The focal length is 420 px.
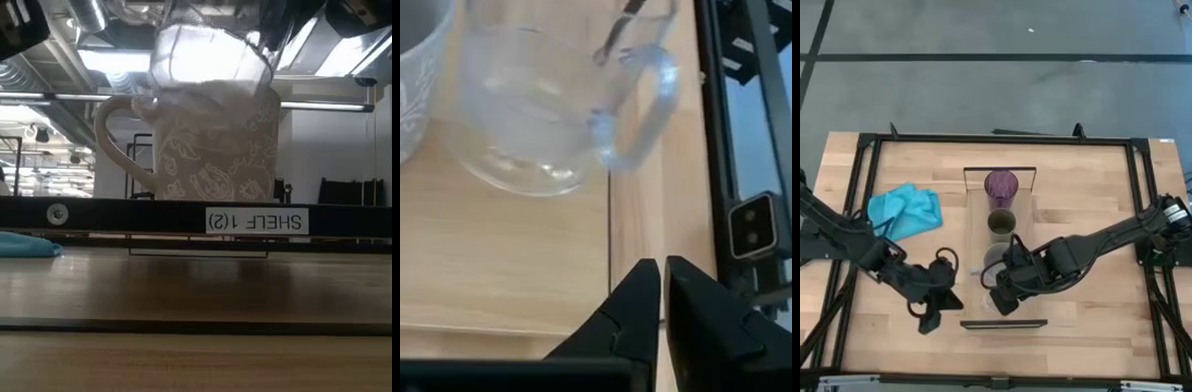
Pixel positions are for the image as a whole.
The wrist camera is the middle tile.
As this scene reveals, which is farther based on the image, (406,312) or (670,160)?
(670,160)

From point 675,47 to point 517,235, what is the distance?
0.29 metres

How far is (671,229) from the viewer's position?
318mm

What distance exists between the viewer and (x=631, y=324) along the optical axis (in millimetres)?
68

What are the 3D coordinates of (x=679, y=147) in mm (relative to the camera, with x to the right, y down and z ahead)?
(73, -42, 359)

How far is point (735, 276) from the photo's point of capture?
0.31m

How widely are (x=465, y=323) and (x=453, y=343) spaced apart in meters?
0.03

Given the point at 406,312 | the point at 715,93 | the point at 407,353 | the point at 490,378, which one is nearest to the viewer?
the point at 490,378

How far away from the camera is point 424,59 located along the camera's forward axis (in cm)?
14.4

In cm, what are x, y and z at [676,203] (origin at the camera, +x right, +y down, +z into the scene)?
(6.5, 0.6, 33.1)

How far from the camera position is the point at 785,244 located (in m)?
0.28

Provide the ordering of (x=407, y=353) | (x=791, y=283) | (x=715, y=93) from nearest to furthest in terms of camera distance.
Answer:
(x=407, y=353) < (x=791, y=283) < (x=715, y=93)

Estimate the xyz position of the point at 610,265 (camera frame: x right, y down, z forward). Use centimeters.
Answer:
(0.9, 4.1, 24.2)

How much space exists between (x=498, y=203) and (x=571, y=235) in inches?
1.72

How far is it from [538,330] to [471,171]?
0.298ft

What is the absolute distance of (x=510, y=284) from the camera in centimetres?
20.9

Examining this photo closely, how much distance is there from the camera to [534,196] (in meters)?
0.23

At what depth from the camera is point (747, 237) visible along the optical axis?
0.989 ft

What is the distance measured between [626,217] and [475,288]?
0.437ft

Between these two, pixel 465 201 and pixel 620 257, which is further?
pixel 620 257

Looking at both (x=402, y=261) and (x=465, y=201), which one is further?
(x=465, y=201)

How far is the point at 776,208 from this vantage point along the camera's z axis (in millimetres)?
292

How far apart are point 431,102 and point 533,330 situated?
0.12 metres
